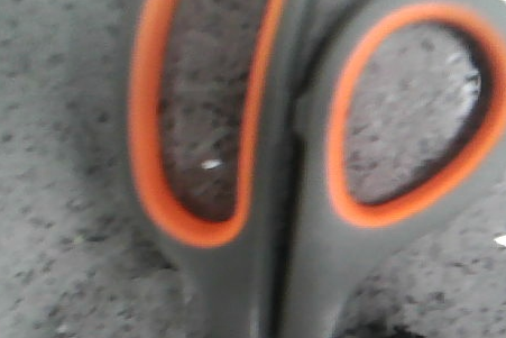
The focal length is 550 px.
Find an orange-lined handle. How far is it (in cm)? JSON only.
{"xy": [371, 216], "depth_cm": 11.3}
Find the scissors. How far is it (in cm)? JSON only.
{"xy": [273, 300], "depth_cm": 12.1}
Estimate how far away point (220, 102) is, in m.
0.117
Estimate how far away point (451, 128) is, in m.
0.112
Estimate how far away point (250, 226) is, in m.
0.114
